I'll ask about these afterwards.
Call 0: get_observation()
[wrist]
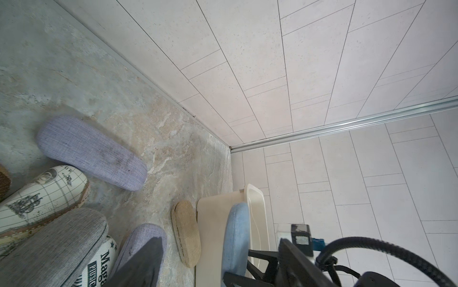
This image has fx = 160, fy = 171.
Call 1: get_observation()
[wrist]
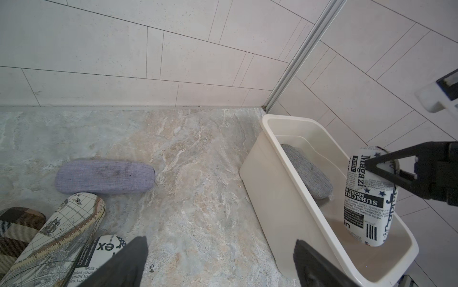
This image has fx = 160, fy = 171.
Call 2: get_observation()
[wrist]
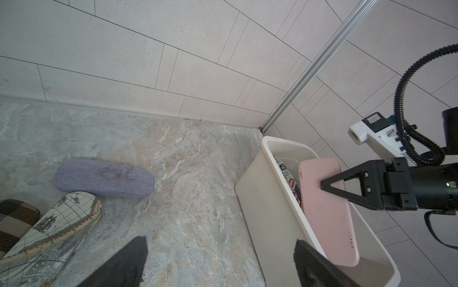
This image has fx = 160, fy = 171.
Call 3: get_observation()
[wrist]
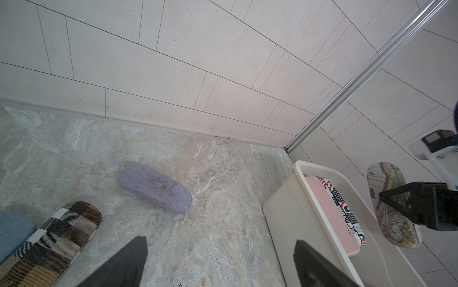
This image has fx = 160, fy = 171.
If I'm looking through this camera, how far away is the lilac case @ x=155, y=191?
13.1 inches

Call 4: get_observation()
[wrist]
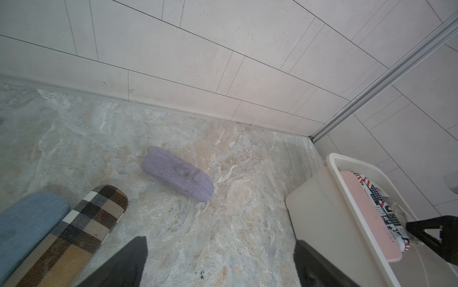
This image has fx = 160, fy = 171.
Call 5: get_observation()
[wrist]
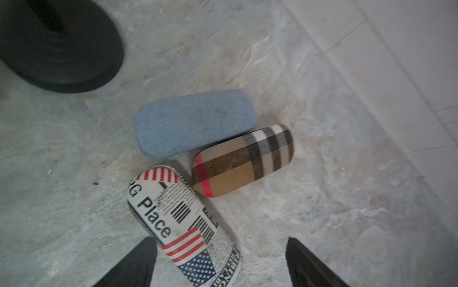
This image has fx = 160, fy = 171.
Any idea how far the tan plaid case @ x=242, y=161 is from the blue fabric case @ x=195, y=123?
2.8 inches

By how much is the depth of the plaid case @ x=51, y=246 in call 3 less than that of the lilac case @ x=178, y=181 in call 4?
4.3 inches

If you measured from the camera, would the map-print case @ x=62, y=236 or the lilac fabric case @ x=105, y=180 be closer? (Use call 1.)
the map-print case

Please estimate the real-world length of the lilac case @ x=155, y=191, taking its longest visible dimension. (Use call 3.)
6.4 inches

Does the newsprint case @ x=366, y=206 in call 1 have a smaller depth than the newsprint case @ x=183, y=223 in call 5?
nope

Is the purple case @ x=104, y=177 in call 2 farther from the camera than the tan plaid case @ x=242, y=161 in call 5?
yep

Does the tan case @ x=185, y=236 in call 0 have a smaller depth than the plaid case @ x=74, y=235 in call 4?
nope

